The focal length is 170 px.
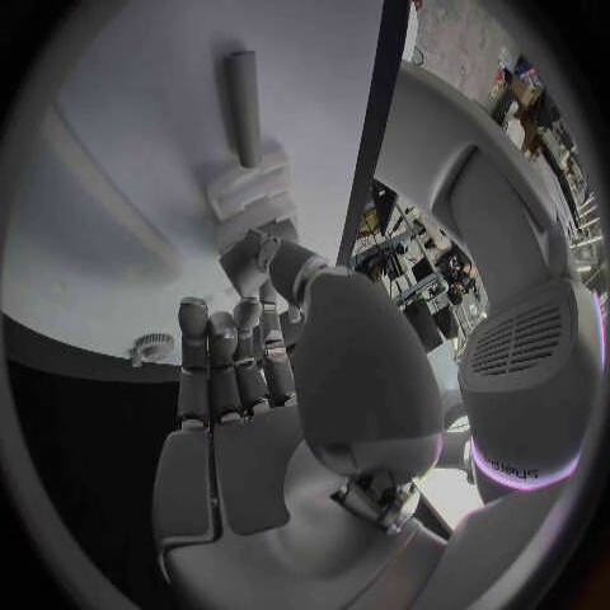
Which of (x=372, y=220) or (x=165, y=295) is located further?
(x=372, y=220)

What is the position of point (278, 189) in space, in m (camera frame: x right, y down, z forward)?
(-0.015, -0.065, 0.110)

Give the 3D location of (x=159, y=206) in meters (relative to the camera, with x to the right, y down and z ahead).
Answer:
(-0.091, -0.051, 0.081)

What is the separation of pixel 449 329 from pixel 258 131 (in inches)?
148.31

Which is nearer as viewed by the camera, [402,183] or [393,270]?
[402,183]

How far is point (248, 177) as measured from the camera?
0.090 metres

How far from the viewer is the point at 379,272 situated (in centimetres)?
125.6

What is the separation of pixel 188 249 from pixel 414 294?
4.746ft

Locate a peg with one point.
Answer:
[242, 109]

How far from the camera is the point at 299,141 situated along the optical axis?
0.308 feet

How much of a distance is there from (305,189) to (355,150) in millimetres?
50

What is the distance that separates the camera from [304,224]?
16.1 cm

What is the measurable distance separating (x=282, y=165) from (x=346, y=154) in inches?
2.37

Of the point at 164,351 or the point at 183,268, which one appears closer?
the point at 183,268

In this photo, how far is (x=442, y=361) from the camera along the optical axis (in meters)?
2.837

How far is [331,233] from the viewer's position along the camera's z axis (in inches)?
7.61

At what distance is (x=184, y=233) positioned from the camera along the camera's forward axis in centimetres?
10.7

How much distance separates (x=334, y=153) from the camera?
0.363ft
